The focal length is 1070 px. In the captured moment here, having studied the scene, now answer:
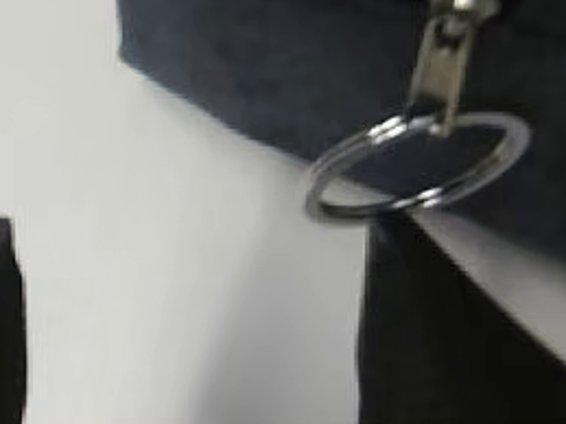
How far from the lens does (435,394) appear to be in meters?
0.09

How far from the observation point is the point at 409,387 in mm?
99

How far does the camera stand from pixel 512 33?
0.12m

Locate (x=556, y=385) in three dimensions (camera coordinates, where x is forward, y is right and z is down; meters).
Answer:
(0.088, 0.021, 0.013)

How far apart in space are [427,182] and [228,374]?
0.06 m

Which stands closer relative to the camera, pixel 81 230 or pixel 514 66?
pixel 514 66

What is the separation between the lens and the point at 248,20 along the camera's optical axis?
129 millimetres

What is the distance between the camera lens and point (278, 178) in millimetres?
206

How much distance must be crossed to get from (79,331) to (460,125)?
9.1 cm

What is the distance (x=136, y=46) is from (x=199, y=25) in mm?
37

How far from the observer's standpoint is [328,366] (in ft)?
0.64

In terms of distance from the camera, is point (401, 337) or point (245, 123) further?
point (245, 123)

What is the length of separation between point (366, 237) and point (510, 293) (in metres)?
0.09

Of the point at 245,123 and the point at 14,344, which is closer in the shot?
the point at 14,344

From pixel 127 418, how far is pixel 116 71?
0.07 metres

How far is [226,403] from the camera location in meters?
0.20

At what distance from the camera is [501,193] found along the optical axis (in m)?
0.17

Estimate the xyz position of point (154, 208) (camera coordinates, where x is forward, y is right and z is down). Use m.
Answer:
(0.206, -0.025, -0.001)

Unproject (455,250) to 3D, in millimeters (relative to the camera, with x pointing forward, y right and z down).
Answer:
(201, 31, 7)

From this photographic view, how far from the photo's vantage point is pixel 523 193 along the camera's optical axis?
0.537 feet

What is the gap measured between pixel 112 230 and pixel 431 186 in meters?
0.07
